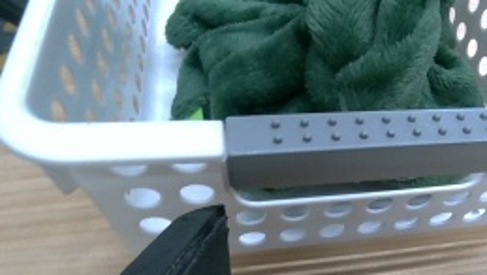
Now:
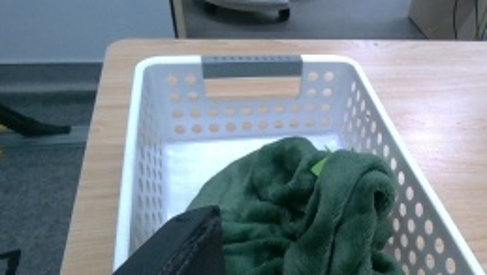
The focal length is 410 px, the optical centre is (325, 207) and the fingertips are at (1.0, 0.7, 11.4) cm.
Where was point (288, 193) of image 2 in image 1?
out of view
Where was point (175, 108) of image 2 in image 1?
out of view
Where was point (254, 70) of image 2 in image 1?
out of view
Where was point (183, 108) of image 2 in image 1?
out of view
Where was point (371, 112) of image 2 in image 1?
out of view
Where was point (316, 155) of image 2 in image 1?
out of view
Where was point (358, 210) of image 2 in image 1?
out of view
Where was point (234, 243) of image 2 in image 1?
[239, 22]
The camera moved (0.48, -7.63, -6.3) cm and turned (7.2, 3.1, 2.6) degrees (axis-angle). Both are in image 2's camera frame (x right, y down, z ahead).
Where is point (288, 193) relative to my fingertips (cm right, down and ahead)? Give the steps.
Match in image 1: out of view, so can't triangulate
Estimated depth ~ 23.7 cm
Right of the camera = (x - centre x) * depth / focal length = (288 - 325) * 23.7 / 410 = -2.1 cm
Down from the camera = (y - centre y) * depth / focal length = (193 - 207) * 23.7 / 410 = -0.8 cm
From the fingertips = (right, down, depth) - fingertips = (-2.1, -0.8, 23.7) - (1.0, 0.7, 11.4) = (-3.1, -1.5, 12.3) cm
Is that point where the fingertips would close? no
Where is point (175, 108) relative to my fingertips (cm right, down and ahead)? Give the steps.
Match in image 1: out of view, so can't triangulate
Estimated depth ~ 32.9 cm
Right of the camera = (x - centre x) * depth / focal length = (175 - 325) * 32.9 / 410 = -12.0 cm
Down from the camera = (y - centre y) * depth / focal length = (108 - 207) * 32.9 / 410 = -7.9 cm
From the fingertips = (right, down, depth) - fingertips = (-12.0, -7.9, 32.9) - (1.0, 0.7, 11.4) = (-13.0, -8.6, 21.5) cm
Is that point where the fingertips would close? no
